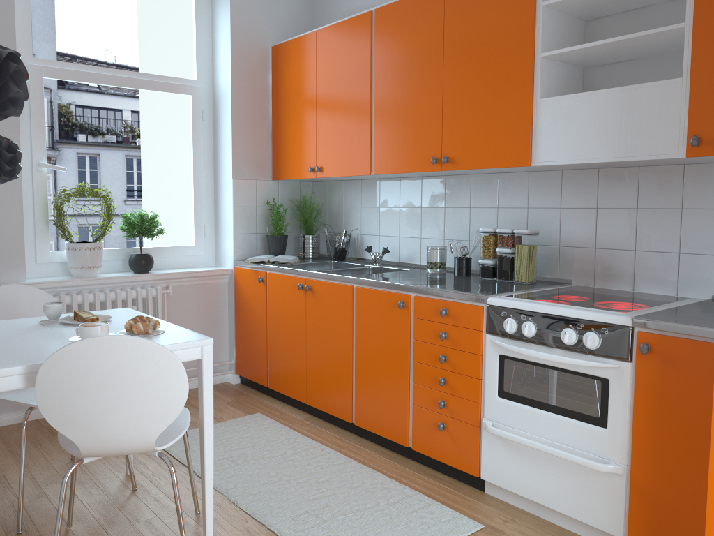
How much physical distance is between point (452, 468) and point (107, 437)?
159 centimetres

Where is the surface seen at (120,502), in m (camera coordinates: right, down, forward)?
(-0.91, 1.01, 2.58)

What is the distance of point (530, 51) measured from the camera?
2.70m

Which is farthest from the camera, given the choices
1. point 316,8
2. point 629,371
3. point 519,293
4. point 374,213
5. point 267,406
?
point 316,8

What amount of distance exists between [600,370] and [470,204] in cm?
146

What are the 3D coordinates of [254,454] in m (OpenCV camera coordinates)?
(-0.41, 0.96, 3.06)

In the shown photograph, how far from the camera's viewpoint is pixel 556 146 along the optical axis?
8.69ft

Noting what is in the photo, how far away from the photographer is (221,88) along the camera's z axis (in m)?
4.24

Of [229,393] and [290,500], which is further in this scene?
[229,393]

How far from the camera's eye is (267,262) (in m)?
4.00

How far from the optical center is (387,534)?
2.32 meters

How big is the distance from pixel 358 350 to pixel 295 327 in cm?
58

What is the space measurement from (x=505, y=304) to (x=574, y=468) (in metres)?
0.66

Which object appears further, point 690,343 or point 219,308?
point 219,308

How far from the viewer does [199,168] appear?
4.30 meters

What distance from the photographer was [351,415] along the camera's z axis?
10.9 ft

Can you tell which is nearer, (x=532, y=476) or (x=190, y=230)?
(x=532, y=476)

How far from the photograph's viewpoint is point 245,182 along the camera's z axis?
13.9ft

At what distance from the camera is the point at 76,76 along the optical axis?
374cm

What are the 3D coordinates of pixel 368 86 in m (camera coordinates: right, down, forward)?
(0.17, -1.00, 3.53)

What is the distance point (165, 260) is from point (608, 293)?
281 centimetres

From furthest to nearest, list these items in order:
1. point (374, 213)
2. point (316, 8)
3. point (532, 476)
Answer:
point (316, 8)
point (374, 213)
point (532, 476)

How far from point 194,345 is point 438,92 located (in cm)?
182
